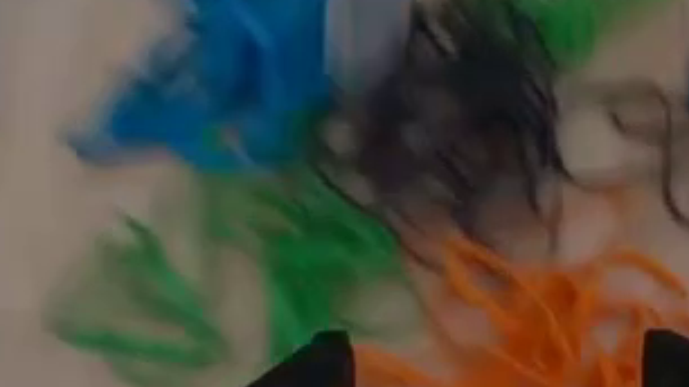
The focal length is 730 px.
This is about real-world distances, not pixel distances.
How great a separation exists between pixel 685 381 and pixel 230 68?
0.815 ft

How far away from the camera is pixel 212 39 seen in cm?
31.1

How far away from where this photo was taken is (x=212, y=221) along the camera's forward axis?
0.973 feet

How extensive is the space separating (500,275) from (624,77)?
0.11 m

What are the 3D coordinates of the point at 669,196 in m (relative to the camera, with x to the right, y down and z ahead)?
(0.130, 0.001, 0.277)

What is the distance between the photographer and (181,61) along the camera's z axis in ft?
1.05

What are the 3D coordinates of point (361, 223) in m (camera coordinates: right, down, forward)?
(0.007, 0.012, 0.278)

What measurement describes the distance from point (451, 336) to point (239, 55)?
0.14 m

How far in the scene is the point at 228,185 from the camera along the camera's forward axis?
11.78 inches

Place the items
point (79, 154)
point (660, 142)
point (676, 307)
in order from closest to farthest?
point (676, 307)
point (660, 142)
point (79, 154)

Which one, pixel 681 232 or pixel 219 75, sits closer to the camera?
pixel 681 232

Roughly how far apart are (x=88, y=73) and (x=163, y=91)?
0.04 m

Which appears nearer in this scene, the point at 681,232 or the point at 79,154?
the point at 681,232

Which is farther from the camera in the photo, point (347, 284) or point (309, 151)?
point (309, 151)

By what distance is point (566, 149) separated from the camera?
29.2 centimetres

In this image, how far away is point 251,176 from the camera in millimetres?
297

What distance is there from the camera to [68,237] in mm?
302

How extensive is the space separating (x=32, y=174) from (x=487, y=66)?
0.631 ft

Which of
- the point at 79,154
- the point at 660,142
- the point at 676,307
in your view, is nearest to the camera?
the point at 676,307

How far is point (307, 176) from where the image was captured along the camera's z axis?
0.962 feet

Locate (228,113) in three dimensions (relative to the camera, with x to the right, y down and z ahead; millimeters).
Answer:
(-45, -32, 303)

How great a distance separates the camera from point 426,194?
286mm

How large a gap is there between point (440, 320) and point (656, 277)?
84 millimetres
